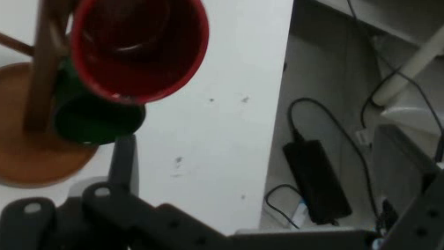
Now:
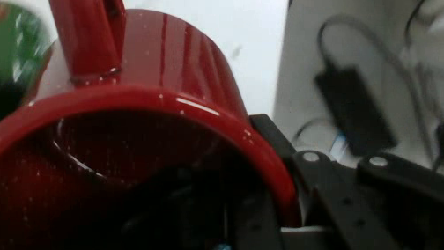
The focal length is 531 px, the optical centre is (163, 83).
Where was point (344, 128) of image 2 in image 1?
[305, 194]
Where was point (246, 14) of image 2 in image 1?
[252, 73]
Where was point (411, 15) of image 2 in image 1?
[366, 102]
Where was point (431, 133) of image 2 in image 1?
[379, 205]
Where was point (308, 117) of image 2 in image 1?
[277, 182]
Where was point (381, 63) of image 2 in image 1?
[340, 141]
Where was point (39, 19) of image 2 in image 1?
hidden
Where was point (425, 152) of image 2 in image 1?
[375, 221]
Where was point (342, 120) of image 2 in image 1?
[306, 185]
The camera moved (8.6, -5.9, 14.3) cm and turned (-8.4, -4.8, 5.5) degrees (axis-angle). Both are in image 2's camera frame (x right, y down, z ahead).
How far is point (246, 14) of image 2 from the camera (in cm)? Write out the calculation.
Same point in image 1: (252, 73)
Lens distortion: small
With the camera's turn undone = (252, 73) rotated by (8.4, 4.8, -5.5) degrees = (295, -17)
Disparity in x = 295 - 246 = 49 px
Pixels from centre = 295 - 163 = 132 px
Depth = (focal length * move right - pixels from centre * move ahead) / disparity = (531 * 8.6 - 132 * 14.3) / 49 = (4566.6 - 1887.6) / 49 = 2679 / 49 = 54.7 cm
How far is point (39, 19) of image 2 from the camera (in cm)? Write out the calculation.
Same point in image 1: hidden, so can't triangulate
Depth ~ 38.1 cm
